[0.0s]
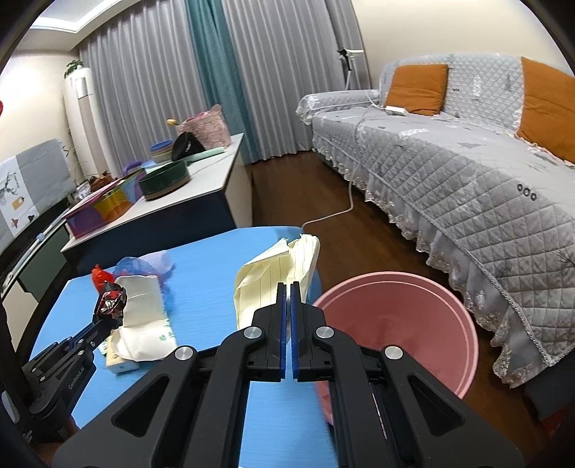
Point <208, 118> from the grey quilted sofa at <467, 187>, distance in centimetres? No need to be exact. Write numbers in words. ninety-six centimetres
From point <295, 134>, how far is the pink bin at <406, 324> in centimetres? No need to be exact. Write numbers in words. two hundred fourteen centimetres
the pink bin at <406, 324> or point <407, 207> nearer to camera the pink bin at <406, 324>
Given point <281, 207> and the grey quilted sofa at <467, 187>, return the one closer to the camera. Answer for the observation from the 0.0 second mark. the grey quilted sofa at <467, 187>
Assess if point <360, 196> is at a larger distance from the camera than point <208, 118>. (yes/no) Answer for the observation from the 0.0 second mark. yes
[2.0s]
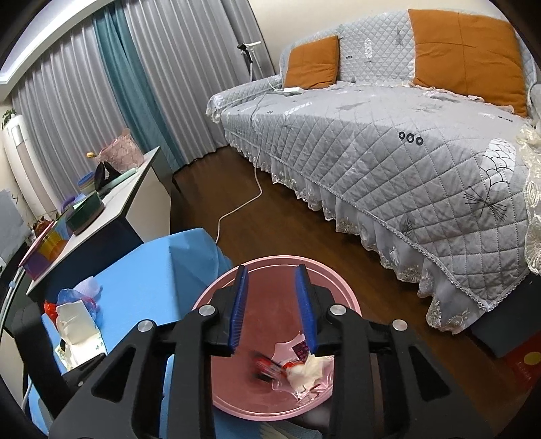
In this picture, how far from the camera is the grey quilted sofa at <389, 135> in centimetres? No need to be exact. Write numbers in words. thirty centimetres
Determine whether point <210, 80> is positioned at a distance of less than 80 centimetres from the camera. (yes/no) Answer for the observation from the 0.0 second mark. no
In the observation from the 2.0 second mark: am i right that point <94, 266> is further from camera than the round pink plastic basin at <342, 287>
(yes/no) yes
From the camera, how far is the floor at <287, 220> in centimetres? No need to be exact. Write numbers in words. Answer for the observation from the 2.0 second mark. eighty-seven centimetres
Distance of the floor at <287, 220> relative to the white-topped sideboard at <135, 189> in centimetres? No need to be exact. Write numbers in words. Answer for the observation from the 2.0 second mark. sixty centimetres
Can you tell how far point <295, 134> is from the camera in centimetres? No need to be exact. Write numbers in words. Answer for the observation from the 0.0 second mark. two hundred ten centimetres
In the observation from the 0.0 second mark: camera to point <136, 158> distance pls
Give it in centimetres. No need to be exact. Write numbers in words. one hundred eighty-eight centimetres
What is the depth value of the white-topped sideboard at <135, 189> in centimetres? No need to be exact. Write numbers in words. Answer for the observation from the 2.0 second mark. fifty-three centimetres
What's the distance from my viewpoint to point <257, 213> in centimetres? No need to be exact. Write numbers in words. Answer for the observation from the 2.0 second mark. ninety-seven centimetres
